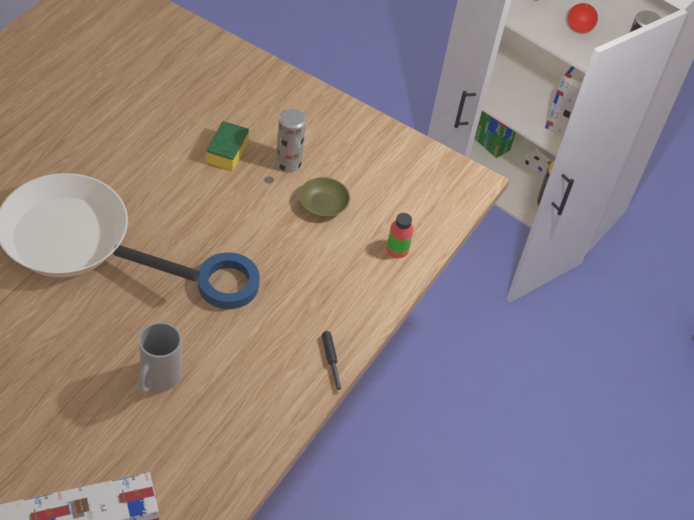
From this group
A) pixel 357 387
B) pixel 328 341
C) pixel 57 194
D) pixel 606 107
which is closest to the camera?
pixel 328 341

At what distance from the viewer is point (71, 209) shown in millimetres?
2308

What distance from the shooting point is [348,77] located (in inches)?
146.06

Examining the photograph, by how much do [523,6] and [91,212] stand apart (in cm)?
132.0

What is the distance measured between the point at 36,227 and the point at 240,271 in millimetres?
394

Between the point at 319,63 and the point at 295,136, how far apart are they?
1439mm

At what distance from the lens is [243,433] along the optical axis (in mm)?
2053

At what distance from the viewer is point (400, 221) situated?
7.403 feet

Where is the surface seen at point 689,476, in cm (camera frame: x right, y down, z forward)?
(84.4, 53.4, 296.8)

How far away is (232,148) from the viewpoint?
7.870 ft

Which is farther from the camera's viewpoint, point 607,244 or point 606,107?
point 607,244

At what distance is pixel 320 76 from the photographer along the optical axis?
145.73 inches

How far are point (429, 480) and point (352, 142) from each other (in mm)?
888

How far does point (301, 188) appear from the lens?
7.781ft

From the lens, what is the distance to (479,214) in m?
2.411

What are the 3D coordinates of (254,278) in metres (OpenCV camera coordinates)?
(-0.172, 0.034, 2.226)

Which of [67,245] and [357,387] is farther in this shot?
[357,387]
